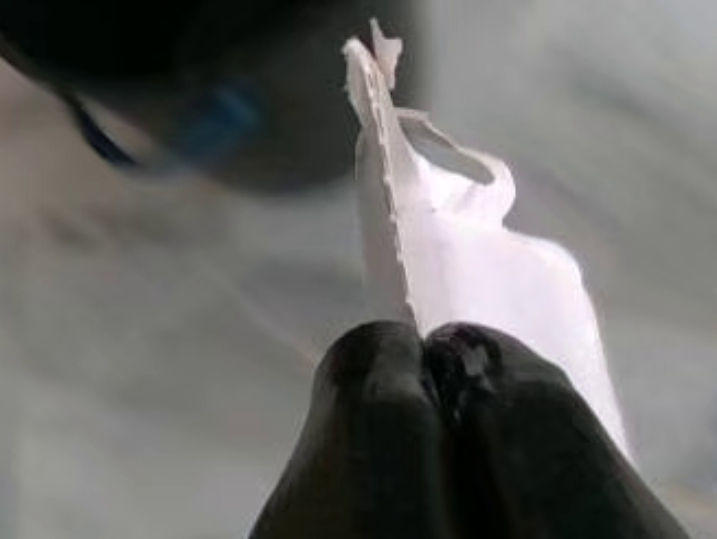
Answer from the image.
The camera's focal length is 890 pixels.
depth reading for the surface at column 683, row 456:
657 millimetres
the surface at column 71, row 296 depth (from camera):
792 millimetres
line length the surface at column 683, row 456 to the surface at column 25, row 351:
557 millimetres
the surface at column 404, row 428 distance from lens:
68 millimetres
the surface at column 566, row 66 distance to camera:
746 millimetres
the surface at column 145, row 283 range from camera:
783 millimetres
